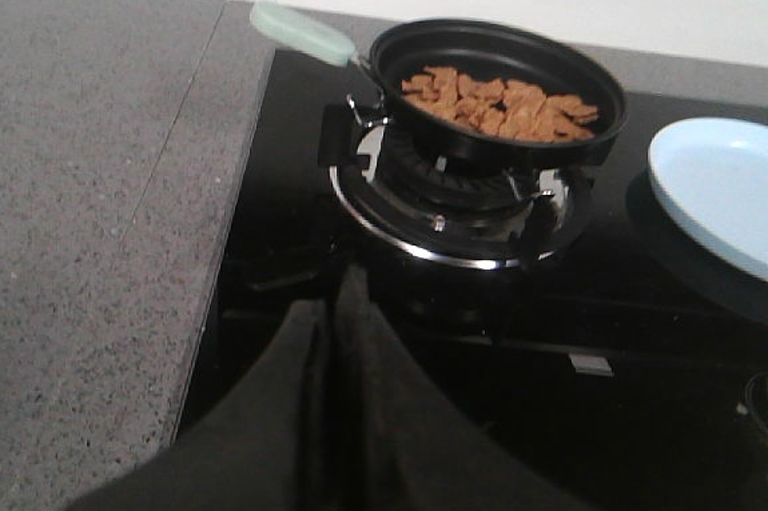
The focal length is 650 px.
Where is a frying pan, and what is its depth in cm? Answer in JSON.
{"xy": [488, 50], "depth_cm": 48.5}
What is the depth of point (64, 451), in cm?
29.3
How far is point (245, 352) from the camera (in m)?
0.339
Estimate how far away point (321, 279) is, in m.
0.383
